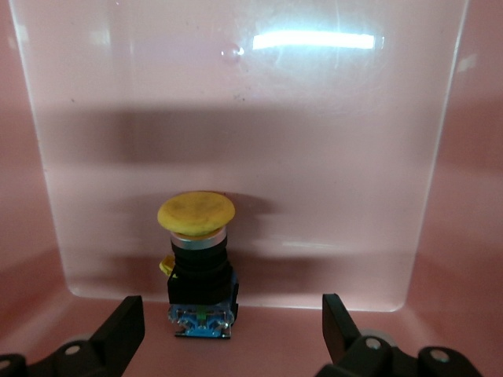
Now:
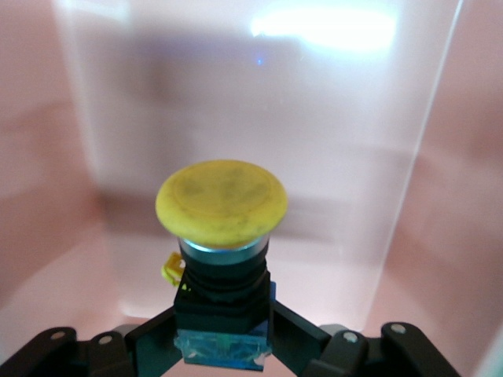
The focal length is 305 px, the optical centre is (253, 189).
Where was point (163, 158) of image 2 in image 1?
[141, 123]
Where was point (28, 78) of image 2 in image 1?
out of view
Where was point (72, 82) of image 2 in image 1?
[22, 42]
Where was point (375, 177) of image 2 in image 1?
[415, 100]
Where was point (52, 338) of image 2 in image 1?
on the gripper
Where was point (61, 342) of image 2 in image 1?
on the gripper
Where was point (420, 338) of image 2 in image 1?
on the gripper
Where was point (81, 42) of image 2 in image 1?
out of view
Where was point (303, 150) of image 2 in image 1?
[315, 79]
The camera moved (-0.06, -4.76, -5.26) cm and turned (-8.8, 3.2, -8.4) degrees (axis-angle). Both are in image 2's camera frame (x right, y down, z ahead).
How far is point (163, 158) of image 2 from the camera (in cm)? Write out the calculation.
Match in image 1: (141, 123)
Lens distortion: small
Corrected for the turn = (141, 123) rotated by (8.8, -3.2, 8.4) degrees = (130, 51)
Parallax in y = 51 - 158 = -107 px
Pixels from centre = 51 - 189 = -138 px
Depth = (focal length * move down - pixels from centre * move ahead) / parallax = (305 * (-4.76) - (-138) * (-5.26)) / (-107) = (-1451.8 - 725.88) / (-107) = -2177.68 / (-107) = 20.4 cm
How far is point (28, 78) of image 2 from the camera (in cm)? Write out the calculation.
Match in image 1: out of view, so can't triangulate
Depth ~ 16.4 cm
